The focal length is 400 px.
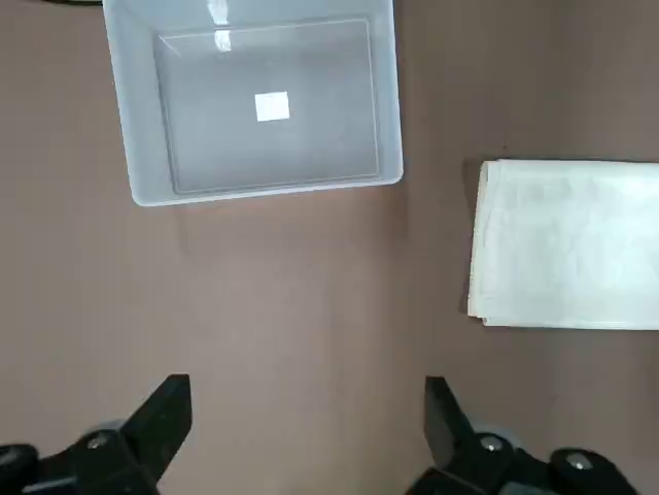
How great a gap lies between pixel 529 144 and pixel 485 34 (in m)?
0.16

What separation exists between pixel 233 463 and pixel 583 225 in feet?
2.10

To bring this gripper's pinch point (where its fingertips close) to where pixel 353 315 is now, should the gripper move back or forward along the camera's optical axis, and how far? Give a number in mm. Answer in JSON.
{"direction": "forward", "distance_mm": 442}

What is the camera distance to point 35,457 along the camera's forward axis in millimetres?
98

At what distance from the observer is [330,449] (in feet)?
2.06

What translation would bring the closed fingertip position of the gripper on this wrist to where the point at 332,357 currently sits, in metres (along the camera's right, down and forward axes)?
(0.010, 0.107, 0.451)

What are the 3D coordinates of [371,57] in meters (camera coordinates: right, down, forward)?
(0.055, -0.269, 0.547)

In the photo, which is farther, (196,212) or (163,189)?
(196,212)

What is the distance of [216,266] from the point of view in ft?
1.93

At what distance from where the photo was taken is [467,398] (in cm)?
61.6

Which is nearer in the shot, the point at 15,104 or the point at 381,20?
the point at 381,20

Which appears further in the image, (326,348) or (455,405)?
(326,348)

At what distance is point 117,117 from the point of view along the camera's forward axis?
558 millimetres

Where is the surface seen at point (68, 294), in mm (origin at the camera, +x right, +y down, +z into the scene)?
(-392, 61, 591)

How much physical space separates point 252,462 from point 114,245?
0.40 metres

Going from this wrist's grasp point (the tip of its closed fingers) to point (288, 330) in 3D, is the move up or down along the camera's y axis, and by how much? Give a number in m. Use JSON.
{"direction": "down", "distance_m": 0.065}

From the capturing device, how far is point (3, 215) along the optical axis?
0.57 metres

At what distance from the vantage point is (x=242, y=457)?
0.63 metres

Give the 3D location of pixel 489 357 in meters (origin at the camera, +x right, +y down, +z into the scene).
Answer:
(0.242, 0.159, 0.608)

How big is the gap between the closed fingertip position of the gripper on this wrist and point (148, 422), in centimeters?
6.3

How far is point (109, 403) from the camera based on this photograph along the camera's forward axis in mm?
615

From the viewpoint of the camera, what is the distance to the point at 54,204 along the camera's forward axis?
573 millimetres

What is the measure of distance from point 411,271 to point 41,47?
0.60 meters

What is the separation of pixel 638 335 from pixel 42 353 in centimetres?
91.0

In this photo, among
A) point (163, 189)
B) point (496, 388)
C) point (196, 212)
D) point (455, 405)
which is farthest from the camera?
point (496, 388)

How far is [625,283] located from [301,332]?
0.48 metres

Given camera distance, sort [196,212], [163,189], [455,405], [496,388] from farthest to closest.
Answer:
[496,388], [196,212], [163,189], [455,405]
